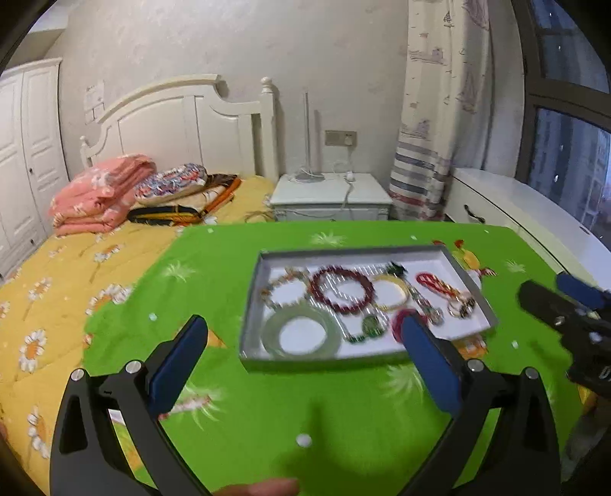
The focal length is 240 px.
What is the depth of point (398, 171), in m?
0.98
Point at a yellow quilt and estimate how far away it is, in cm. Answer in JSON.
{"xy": [107, 274], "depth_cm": 59.1}
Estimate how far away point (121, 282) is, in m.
0.56
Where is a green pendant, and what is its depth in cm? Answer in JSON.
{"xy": [372, 327], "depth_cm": 24.5}
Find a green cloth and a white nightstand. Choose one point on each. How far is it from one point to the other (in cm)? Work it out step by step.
Green cloth: pixel (372, 424), depth ≈ 16.2 cm
White nightstand: pixel (293, 200), depth ≈ 97.3 cm
Offset across the image ≈ 38.2 cm
Depth offset = 97.3 − 16.2 = 81.1 cm
Straight-line distance = √(offset across the image² + depth offset²) = √(38.2² + 81.1²) = 89.6 cm
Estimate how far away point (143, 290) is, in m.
0.30
